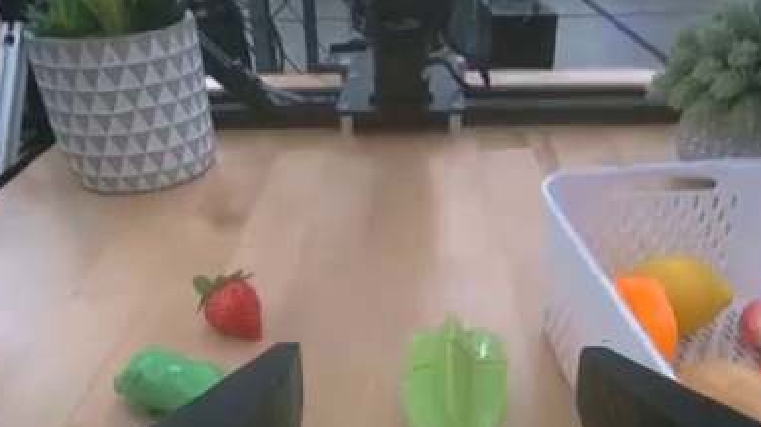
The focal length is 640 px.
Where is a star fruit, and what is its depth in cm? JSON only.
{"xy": [455, 390], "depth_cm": 28.2}
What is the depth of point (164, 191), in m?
0.536
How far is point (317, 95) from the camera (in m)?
0.664
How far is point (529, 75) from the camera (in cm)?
73.8
